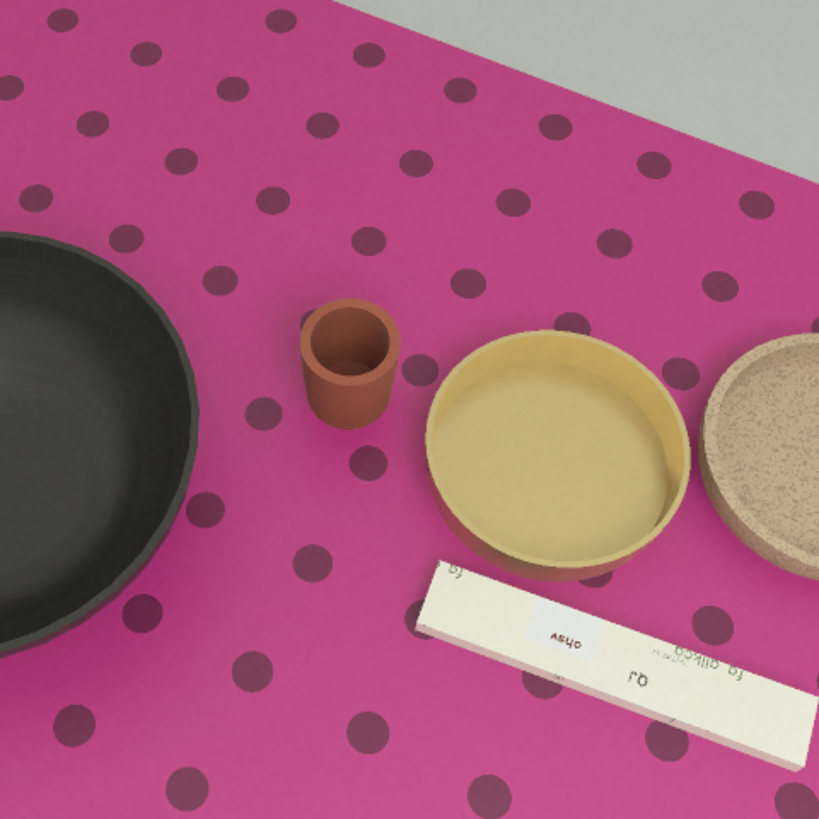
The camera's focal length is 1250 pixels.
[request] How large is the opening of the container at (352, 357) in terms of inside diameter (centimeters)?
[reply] 3.2
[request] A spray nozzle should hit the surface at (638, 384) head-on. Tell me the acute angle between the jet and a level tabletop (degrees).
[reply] 5
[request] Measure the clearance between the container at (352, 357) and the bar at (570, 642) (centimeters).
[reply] 6.8
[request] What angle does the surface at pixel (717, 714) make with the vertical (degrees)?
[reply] 90
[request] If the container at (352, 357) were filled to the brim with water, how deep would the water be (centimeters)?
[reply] 4.1
